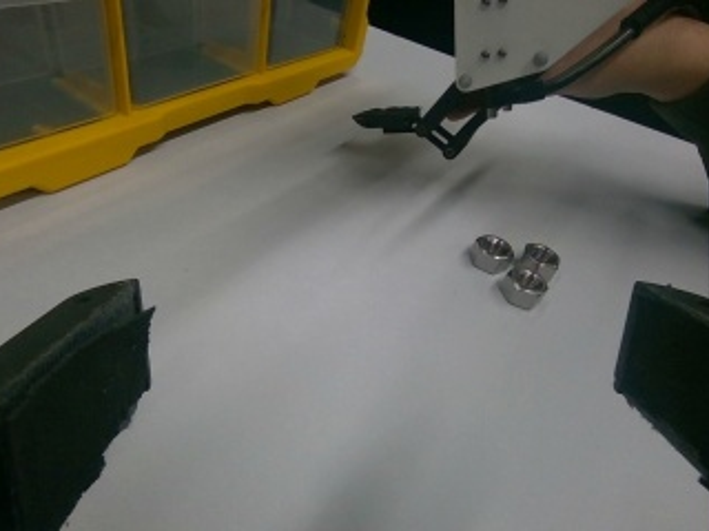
Out of the spot at pixel (692, 332) and the spot at pixel (457, 189), closest to the camera is the spot at pixel (692, 332).
The segment joining the spot at pixel (264, 268) and the spot at pixel (98, 147) has a length of 11.9 cm.
The spot at pixel (692, 332) and the spot at pixel (131, 125) are 28.6 cm apart.
